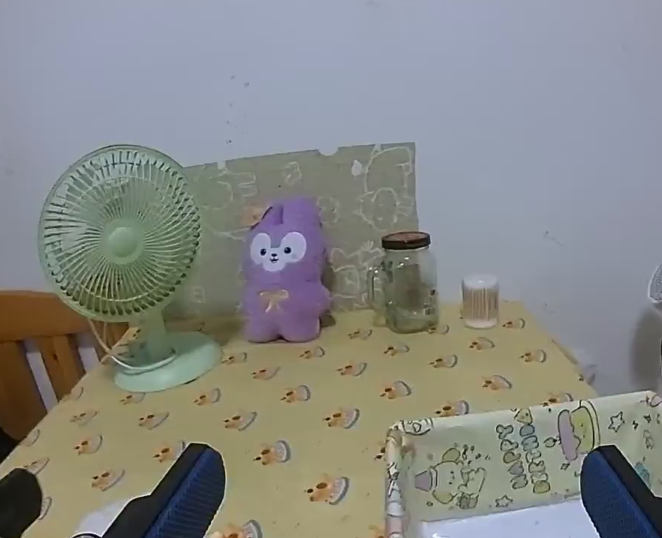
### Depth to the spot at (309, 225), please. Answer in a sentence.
The z-distance from the camera to the spot at (309, 225) is 72.5 cm.

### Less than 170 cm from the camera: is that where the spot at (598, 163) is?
yes

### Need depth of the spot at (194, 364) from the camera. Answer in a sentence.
The distance from the camera to the spot at (194, 364) is 63.9 cm.

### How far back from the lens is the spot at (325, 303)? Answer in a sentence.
From where the picture was taken, the spot at (325, 303) is about 71.2 cm away.

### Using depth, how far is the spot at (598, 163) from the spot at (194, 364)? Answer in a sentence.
The distance of the spot at (598, 163) from the spot at (194, 364) is about 74.9 cm.

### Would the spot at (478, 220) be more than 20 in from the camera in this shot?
yes

